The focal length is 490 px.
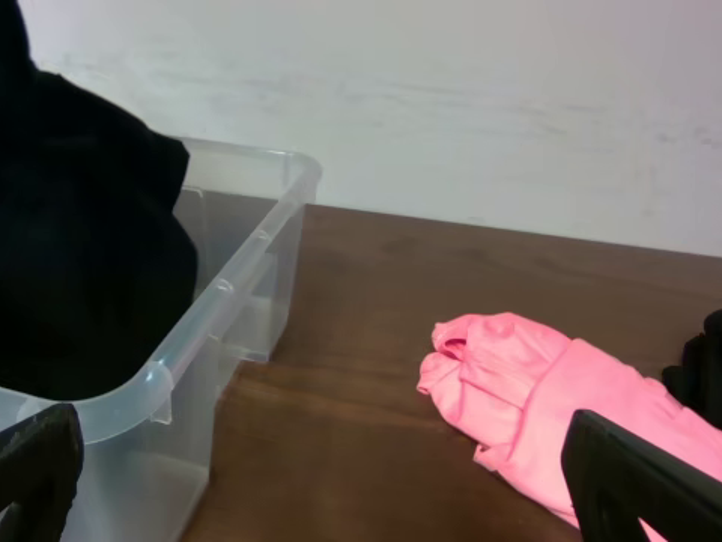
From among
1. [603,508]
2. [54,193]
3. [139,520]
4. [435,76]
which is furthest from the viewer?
[435,76]

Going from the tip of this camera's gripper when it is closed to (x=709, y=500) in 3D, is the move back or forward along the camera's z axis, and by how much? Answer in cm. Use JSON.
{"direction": "back", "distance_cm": 2.8}

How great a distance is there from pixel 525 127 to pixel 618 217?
0.526 ft

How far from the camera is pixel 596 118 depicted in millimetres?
552

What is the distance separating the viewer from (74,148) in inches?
8.92

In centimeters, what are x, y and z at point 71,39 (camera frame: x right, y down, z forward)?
(-34.4, -27.5, 54.9)

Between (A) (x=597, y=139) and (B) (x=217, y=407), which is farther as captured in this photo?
(A) (x=597, y=139)

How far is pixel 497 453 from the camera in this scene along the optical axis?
0.942 feet

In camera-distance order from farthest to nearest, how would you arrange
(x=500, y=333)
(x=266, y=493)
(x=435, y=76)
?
(x=435, y=76) > (x=500, y=333) > (x=266, y=493)

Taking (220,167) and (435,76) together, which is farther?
(435,76)

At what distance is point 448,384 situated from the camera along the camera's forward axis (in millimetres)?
334

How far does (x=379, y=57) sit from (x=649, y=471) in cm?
53.3

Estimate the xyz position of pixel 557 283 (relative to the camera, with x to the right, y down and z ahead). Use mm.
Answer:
(199, 13, 513)

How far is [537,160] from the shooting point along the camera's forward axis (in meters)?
0.577

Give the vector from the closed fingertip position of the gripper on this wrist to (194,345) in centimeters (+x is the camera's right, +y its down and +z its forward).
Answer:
(-5.3, -0.7, 7.9)

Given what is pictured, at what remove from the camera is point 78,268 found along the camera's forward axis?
22.2 cm

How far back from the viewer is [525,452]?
278mm

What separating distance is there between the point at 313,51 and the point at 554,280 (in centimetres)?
35.8

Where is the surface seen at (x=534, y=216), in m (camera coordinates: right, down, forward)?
(0.209, -0.067, 0.609)

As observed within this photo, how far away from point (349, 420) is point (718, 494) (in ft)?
0.892

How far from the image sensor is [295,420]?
1.044 ft

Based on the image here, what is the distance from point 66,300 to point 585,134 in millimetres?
542

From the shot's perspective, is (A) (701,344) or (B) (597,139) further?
(B) (597,139)

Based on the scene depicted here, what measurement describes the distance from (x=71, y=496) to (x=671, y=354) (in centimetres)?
46.4

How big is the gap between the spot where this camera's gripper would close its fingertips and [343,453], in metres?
0.219

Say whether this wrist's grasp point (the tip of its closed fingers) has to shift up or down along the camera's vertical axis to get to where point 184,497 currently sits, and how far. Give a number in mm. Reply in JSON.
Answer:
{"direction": "down", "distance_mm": 82}

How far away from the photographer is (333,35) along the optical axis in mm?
530
